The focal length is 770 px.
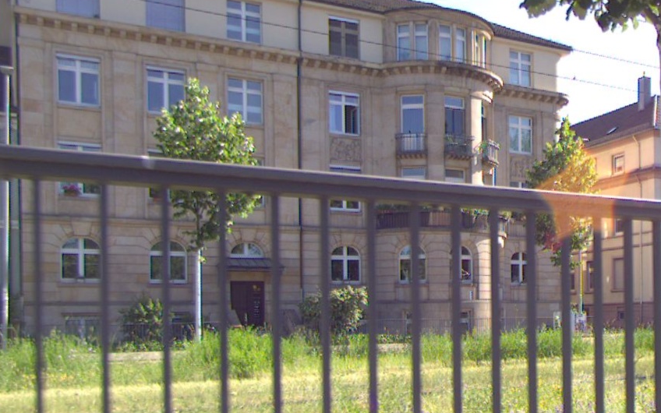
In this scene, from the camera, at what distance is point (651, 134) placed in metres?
4.41

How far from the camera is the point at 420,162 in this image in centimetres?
4003

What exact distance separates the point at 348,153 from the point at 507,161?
974 centimetres

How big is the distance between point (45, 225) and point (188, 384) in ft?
85.5

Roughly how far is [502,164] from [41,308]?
80.0ft

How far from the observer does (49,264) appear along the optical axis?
34805 millimetres

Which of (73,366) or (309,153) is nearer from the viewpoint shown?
(73,366)

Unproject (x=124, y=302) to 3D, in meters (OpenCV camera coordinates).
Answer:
(-8.17, 3.83, 32.67)

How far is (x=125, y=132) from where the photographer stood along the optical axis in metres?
36.6

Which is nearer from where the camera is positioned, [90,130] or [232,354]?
[232,354]

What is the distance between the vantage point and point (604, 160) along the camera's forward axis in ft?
169

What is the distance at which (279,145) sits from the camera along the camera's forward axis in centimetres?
3893

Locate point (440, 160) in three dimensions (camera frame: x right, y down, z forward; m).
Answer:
(5.73, -2.27, 39.80)

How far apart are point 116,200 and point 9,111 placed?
17.0 ft

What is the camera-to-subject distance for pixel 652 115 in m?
4.40

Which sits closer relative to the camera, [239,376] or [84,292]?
[84,292]

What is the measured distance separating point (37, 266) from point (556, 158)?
23259 mm

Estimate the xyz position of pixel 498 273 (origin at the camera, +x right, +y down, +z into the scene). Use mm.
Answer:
(9226, 3448, 41255)

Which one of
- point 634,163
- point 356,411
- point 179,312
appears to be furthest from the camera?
point 634,163

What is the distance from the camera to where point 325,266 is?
38969 millimetres

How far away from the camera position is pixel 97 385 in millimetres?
10934

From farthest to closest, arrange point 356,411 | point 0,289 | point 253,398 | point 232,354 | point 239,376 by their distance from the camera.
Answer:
point 232,354 → point 239,376 → point 253,398 → point 356,411 → point 0,289

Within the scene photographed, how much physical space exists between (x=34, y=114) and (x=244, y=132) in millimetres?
20539
